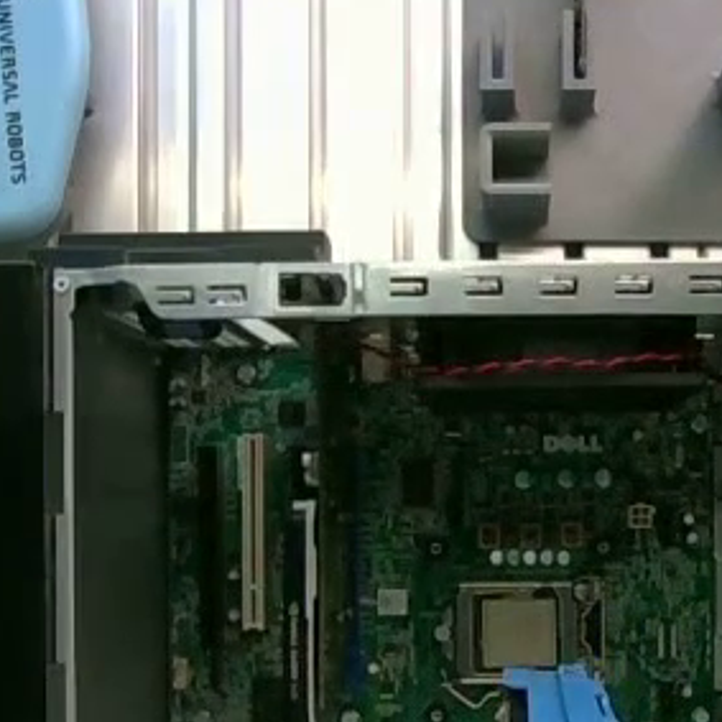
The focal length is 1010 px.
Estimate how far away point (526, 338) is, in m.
0.310
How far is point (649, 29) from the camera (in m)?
0.458
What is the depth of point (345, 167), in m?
0.465
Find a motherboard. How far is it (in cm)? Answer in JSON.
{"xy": [391, 537], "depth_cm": 45.2}
